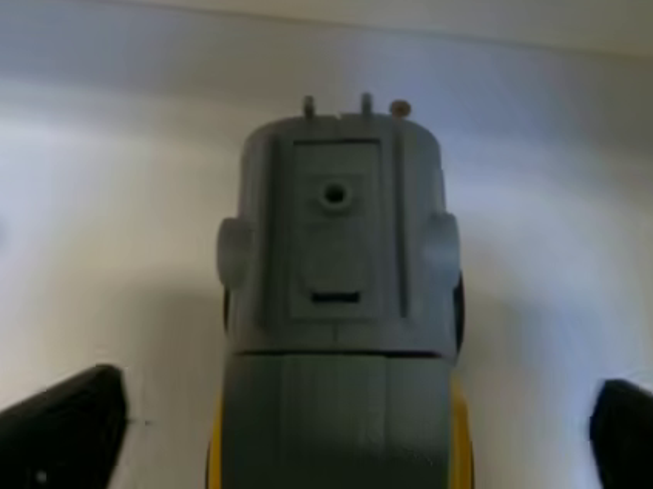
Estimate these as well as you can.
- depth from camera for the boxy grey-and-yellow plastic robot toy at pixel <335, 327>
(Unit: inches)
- 3.4 in.
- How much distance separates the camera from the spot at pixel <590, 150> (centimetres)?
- 17.4 cm.
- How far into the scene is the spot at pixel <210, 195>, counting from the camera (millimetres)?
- 176 mm.
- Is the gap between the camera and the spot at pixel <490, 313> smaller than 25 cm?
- Yep.
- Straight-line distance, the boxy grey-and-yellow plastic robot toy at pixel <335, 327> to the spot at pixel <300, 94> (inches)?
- 4.9 in.
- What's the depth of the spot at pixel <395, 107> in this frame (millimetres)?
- 184 mm.
